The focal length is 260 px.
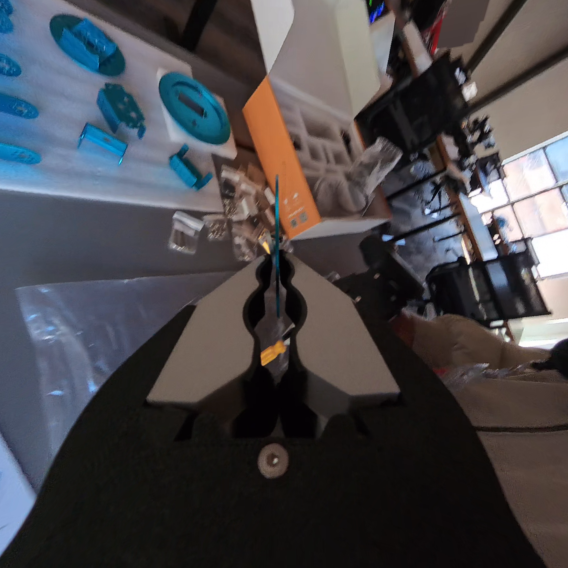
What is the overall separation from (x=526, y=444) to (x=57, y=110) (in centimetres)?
61.6

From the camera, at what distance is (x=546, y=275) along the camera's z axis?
4.62 m

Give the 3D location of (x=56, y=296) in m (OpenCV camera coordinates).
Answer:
(-0.225, 0.012, 0.253)

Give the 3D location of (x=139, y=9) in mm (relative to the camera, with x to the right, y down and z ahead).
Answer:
(-755, -1436, 1321)

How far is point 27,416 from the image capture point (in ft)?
0.72

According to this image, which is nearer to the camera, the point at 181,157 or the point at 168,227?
the point at 168,227

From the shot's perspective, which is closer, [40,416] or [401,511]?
[401,511]

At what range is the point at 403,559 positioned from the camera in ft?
0.13

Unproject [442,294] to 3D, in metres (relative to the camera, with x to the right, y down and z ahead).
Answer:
(1.302, 0.085, 2.176)

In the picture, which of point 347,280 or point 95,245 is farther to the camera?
point 347,280

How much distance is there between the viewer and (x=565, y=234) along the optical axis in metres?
4.50

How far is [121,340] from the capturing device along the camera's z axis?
0.28 meters

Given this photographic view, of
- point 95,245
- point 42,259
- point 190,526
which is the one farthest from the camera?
point 95,245

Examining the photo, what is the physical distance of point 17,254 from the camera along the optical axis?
0.788 feet

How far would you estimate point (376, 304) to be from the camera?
32.9 centimetres

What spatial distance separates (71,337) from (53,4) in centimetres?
41.4

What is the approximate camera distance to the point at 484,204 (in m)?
4.75

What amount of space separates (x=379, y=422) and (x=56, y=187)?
365 mm

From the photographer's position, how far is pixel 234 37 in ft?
6.01

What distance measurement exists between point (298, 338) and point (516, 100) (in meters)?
7.04

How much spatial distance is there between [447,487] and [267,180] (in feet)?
1.73

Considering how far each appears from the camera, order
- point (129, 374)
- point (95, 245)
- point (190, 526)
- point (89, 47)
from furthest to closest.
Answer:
1. point (89, 47)
2. point (95, 245)
3. point (129, 374)
4. point (190, 526)

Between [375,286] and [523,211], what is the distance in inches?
248.26
